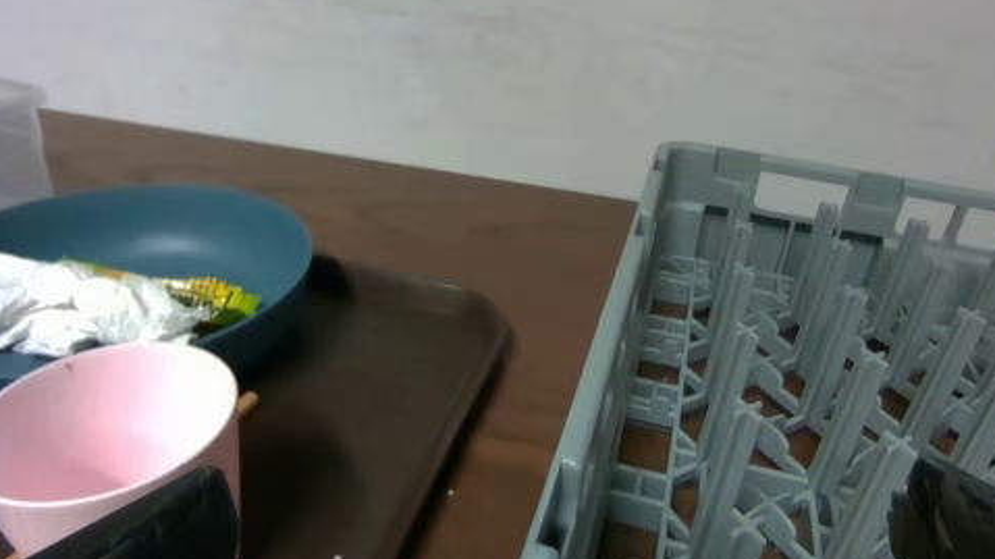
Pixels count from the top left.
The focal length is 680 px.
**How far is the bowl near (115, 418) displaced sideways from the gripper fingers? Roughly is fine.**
The lateral move that lines the hand up with the bowl near (115, 418) is 16 cm left.

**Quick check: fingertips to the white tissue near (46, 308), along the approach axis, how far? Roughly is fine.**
To be level with the white tissue near (46, 308), the gripper must still advance 23 cm.

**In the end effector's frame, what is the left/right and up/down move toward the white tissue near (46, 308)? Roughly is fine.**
The sideways and vertical offset from the gripper's axis to the white tissue near (46, 308) is 26 cm left and 9 cm down.

